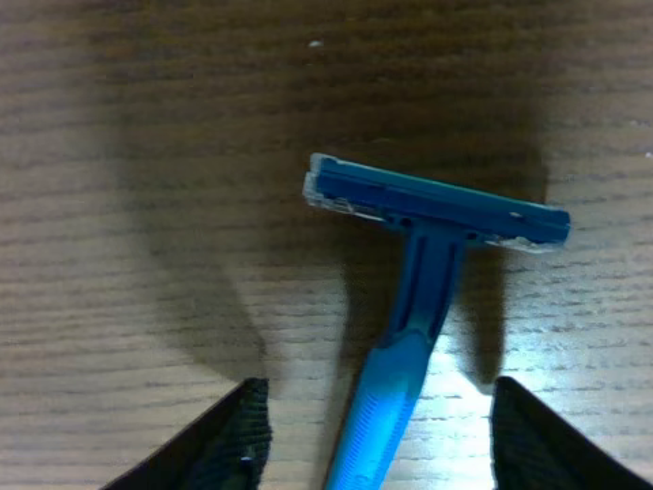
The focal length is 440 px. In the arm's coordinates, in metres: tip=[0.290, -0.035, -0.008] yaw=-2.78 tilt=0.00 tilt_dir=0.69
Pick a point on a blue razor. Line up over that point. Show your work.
Blue razor: at (450, 217)
Where the gripper would land: (365, 401)
Gap right in the picture ≈ 0.013 m
Gap up in the picture ≈ 0.044 m
Picture right, in the arm's axes = (cos(yaw), sin(yaw)) = (cos(-2.78), sin(-2.78)) = (-0.935, -0.354)
Picture up, in the arm's axes = (-sin(yaw), cos(yaw)) = (0.354, -0.935)
Move = gap right · picture right + gap up · picture up = 0.013 · (-0.935, -0.354) + 0.044 · (0.354, -0.935) = (0.003, -0.046) m
New position = tip + move = (0.290, -0.035) + (0.003, -0.046) = (0.293, -0.081) m
Distance to move = √(0.003² + (-0.046)²) = 0.046 m
Lined up to begin with (within 0.02 m)? 0.046 ≥ 0.02, so no
